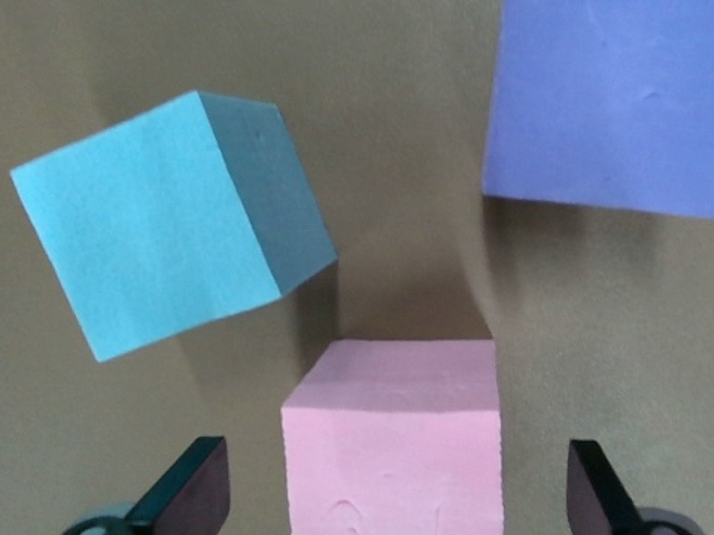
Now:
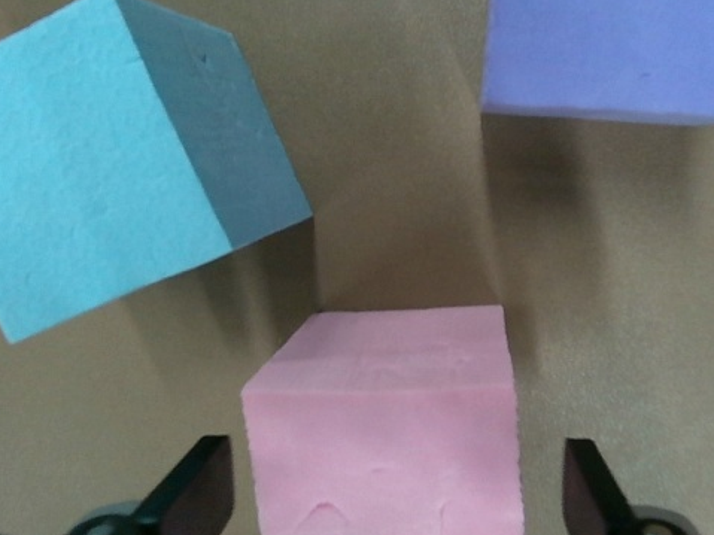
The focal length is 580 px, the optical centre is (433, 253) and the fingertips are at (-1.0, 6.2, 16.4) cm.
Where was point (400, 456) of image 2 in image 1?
[406, 464]
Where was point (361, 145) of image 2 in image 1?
[380, 201]
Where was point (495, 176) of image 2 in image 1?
[492, 233]
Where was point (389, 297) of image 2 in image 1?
[399, 329]
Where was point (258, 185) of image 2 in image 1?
[298, 238]
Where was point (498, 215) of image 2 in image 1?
[494, 265]
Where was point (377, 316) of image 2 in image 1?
[388, 346]
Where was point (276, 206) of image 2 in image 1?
[311, 254]
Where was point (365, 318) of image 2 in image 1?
[378, 347]
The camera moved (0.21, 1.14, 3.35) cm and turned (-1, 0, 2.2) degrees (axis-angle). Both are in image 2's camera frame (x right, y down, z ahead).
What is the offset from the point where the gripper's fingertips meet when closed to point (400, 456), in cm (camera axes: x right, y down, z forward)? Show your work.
In image 1: (406, 464)
Lens distortion: small
With the camera's turn undone = (406, 464) rotated by (1, 0, -2.2) degrees = (414, 453)
Disparity in x = 414 − 400 = 14 px
Pixels from centre = 414 − 433 = -19 px
Depth = (focal length × move right − pixels from centre × move ahead) ÷ disparity = (580 × 0.21 − (-19) × 3.35) ÷ 14 = (121.8 − (-63.65)) ÷ 14 = 185.45 ÷ 14 = 13.2 cm
Right of the camera = (x − centre x) × depth ÷ focal length = (400 − 433) × 13.2 ÷ 580 = -0.8 cm
Down from the camera = (y − centre y) × depth ÷ focal length = (456 − 253) × 13.2 ÷ 580 = 4.6 cm
Offset = (right, down, depth) − fingertips = (-0.8, 4.6, 13.2) − (-1.0, 6.2, 16.4) = (0.2, -1.6, -3.2) cm
Between the fingers? no
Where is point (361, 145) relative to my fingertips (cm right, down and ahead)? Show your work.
In image 1: (380, 201)
Lens distortion: small
With the camera's turn undone = (380, 201) rotated by (1, 0, -2.2) degrees = (378, 193)
Disparity in y = 193 − 145 = 48 px
Pixels from centre = 193 − 253 = -60 px
Depth = (focal length × move down − pixels from centre × move ahead) ÷ disparity = (580 × 1.14 − (-60) × 3.35) ÷ 48 = (661.2 − (-201)) ÷ 48 = 862.2 ÷ 48 = 18.0 cm
Right of the camera = (x − centre x) × depth ÷ focal length = (361 − 433) × 18.0 ÷ 580 = -2.2 cm
Down from the camera = (y − centre y) × depth ÷ focal length = (145 − 253) × 18.0 ÷ 580 = -3.4 cm
Offset = (right, down, depth) − fingertips = (-2.2, -3.4, 18.0) − (-1.0, 6.2, 16.4) = (-1.2, -9.6, 1.6) cm
Between the fingers? no
